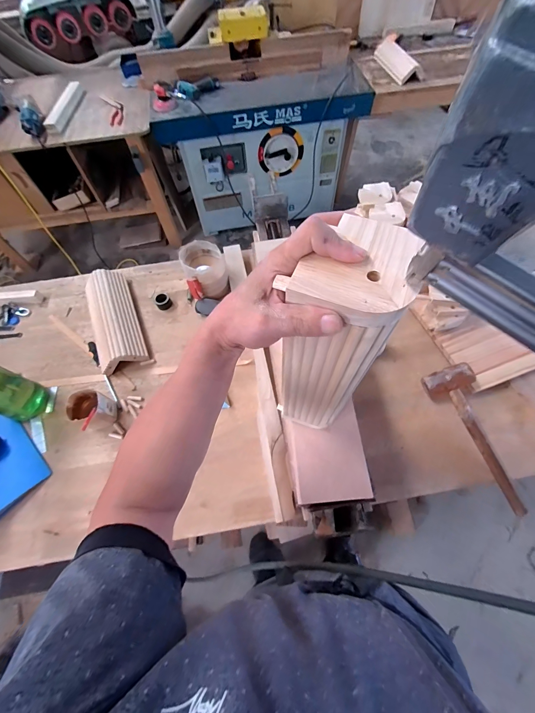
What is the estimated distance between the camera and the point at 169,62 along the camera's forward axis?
154.1 cm

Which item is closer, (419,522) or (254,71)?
(419,522)

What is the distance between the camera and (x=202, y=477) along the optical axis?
0.688 meters

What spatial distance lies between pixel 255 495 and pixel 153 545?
0.422 meters

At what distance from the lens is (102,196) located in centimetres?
182.1

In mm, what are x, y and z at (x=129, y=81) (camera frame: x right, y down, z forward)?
(-757, -1507, 1623)

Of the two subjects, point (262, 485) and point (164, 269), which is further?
point (164, 269)

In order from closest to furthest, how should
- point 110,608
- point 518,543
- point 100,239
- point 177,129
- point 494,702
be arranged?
point 110,608 → point 494,702 → point 518,543 → point 177,129 → point 100,239

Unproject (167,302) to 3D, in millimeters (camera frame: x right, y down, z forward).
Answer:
(-306, -164, 902)

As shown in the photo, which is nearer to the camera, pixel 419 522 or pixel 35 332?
pixel 35 332

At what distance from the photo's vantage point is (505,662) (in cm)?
112.6

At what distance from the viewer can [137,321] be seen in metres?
0.878

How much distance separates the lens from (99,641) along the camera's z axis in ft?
0.683

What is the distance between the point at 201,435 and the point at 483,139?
0.306m

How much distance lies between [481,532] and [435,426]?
3.496 ft

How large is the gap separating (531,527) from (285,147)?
87.35 inches

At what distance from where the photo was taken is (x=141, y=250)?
81.91 inches

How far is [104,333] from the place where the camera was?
82.7cm

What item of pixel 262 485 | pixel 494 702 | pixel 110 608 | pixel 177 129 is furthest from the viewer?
pixel 177 129

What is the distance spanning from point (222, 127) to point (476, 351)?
1.580 m

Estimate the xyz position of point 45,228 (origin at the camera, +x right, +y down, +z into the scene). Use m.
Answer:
(-1.296, -0.751, 1.730)

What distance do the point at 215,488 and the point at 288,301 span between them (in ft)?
1.907

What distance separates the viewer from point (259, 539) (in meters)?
1.271
